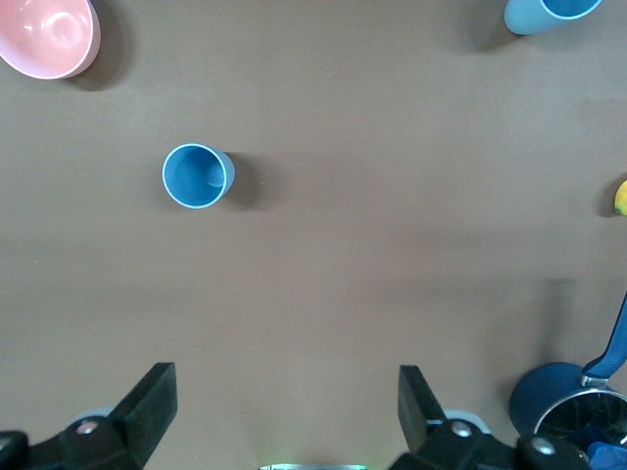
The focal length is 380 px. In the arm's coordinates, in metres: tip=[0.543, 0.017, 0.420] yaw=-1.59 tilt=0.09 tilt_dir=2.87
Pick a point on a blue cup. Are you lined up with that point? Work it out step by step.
Blue cup: at (199, 171)
Spot straight below the gripper: (311, 219)
Gap right in the image ≈ -0.162 m
Gap up in the image ≈ 0.076 m
Image right, in the arm's axes = (cos(yaw), sin(yaw)) = (cos(-1.59), sin(-1.59)) = (-0.019, -1.000)
Image up, in the arm's axes = (-sin(yaw), cos(yaw)) = (1.000, -0.019)
Move = gap right × image right + gap up × image up = -0.162 × (-0.019, -1.000) + 0.076 × (1.000, -0.019) = (0.079, 0.161) m
Goal = tip + move = (0.543, 0.017) + (0.079, 0.161) = (0.622, 0.178) m
Distance to move = √(0.079² + 0.161²) = 0.179 m
Lined up (within 0.02 m)? 0.179 ≥ 0.02, so no
